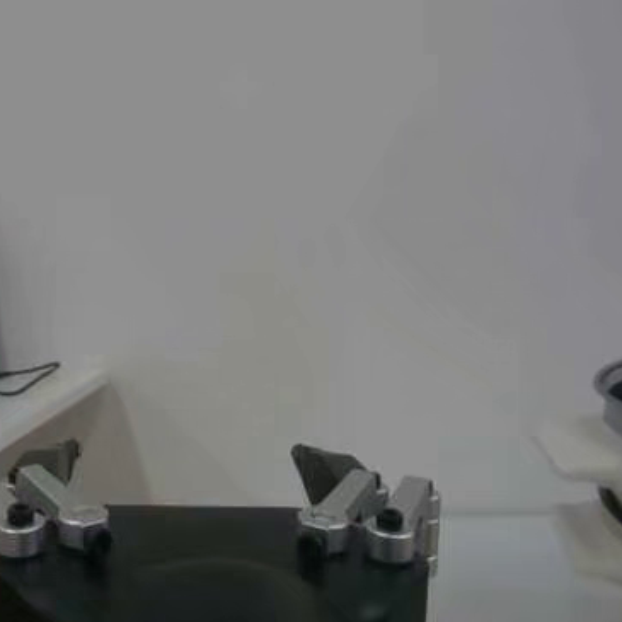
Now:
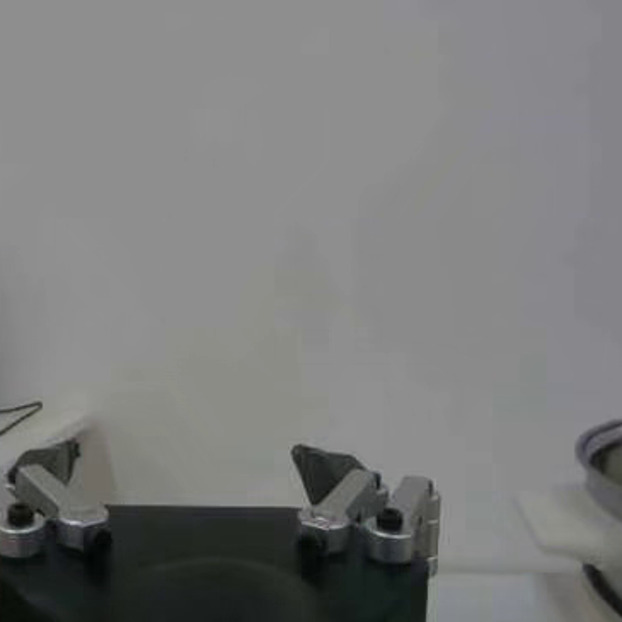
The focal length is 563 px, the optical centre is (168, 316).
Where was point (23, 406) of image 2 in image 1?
[40, 366]
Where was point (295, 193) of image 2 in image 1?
[307, 144]
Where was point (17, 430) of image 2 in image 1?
[36, 388]
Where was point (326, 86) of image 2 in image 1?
[337, 32]
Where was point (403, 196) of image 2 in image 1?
[417, 144]
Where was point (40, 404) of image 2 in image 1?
[57, 364]
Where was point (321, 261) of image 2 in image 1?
[334, 213]
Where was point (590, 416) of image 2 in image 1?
[606, 361]
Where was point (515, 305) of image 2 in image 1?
[531, 252]
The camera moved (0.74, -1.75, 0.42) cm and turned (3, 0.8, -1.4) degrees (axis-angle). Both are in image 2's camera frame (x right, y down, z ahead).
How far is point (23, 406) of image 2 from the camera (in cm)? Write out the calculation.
Match in image 1: (40, 366)
Lens distortion: small
Without the rotation = (40, 366) rotated by (-3, -0.8, 1.4) degrees = (29, 393)
Disparity in y = 393 − 406 = -13 px
Pixels from centre = 393 − 316 = 77 px
Depth = (focal length × move down − pixels from centre × move ahead) ÷ disparity = (563 × (-1.75) − 77 × 0.42) ÷ (-13) = (-985.25 − 32.34) ÷ (-13) = -1017.59 ÷ (-13) = 78.3 cm
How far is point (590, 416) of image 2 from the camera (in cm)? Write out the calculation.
Match in image 1: (606, 361)
Lens distortion: too large to triangulate
Depth ≈ 60.2 cm
